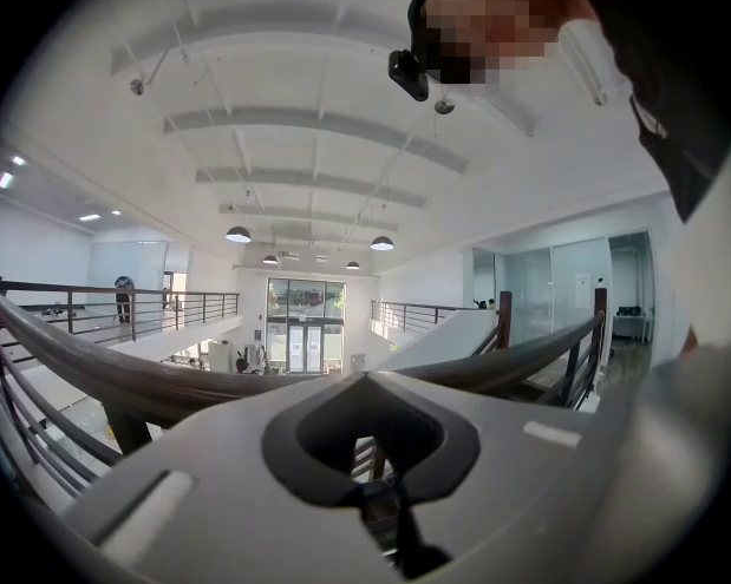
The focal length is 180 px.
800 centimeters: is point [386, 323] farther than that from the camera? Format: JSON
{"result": false}

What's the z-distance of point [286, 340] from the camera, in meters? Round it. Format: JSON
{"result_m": 5.63}

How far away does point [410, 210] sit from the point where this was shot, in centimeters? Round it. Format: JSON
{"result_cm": 357}

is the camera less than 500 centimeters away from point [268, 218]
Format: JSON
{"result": true}

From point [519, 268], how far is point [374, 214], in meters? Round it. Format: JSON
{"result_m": 3.25}

